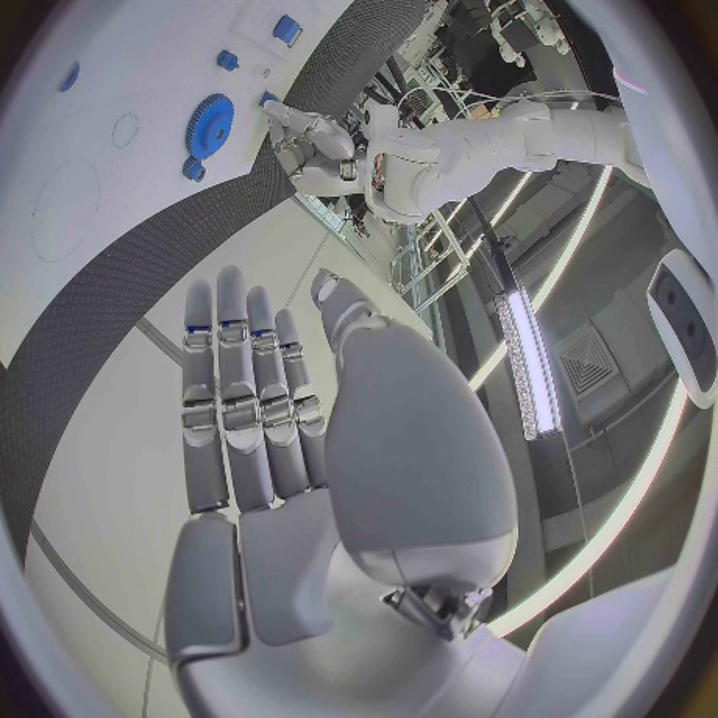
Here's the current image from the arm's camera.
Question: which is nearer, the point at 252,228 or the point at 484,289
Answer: The point at 252,228

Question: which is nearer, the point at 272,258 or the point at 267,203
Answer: The point at 267,203

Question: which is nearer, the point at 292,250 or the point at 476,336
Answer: The point at 292,250

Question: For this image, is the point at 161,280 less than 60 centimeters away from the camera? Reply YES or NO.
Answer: YES

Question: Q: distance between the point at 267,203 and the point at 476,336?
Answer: Around 297 centimeters

